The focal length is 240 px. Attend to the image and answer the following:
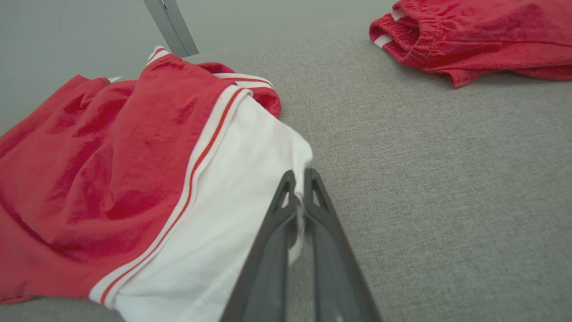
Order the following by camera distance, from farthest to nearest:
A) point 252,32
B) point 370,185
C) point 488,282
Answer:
point 252,32 → point 370,185 → point 488,282

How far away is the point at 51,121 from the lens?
257mm

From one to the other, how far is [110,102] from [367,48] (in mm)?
278

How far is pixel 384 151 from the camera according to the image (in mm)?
173

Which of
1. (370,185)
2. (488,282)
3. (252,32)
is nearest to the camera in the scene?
(488,282)

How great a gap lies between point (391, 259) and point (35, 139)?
1.110 feet

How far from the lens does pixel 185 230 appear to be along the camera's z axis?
0.455ft

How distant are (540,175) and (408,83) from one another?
12.0 cm

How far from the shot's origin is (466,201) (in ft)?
0.465

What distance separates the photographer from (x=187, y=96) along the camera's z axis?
17.8cm

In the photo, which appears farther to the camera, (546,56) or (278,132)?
(546,56)

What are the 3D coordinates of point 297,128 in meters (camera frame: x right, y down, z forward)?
(0.010, -0.028, 0.204)

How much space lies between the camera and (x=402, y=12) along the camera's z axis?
0.806ft

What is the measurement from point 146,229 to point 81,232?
0.139 ft

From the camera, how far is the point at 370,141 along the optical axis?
18.1 cm

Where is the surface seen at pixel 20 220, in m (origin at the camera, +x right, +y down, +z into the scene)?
(-0.195, 0.044, 0.170)

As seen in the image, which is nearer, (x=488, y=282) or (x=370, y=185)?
(x=488, y=282)

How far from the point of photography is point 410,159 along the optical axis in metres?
0.166

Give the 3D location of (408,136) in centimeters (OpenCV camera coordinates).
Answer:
(9.2, -1.8, 17.8)

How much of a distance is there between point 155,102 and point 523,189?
0.252 m

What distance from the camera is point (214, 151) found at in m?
0.162

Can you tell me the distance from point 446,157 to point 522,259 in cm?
7.1

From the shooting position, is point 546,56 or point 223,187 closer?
point 223,187
